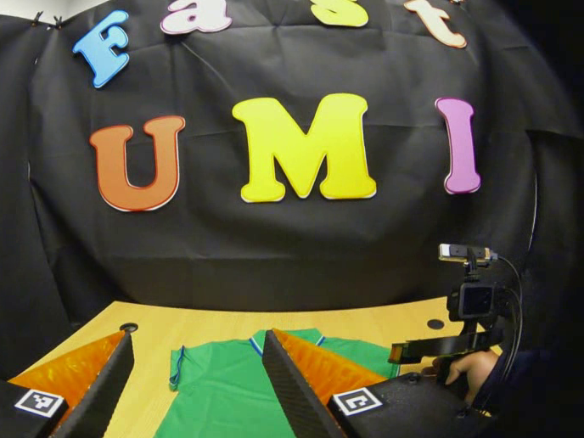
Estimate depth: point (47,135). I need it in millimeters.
541

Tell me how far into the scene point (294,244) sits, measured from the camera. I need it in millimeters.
670

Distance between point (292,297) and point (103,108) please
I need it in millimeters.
829

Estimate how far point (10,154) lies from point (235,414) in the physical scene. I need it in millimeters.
967

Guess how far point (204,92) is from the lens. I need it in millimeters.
613

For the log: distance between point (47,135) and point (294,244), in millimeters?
824

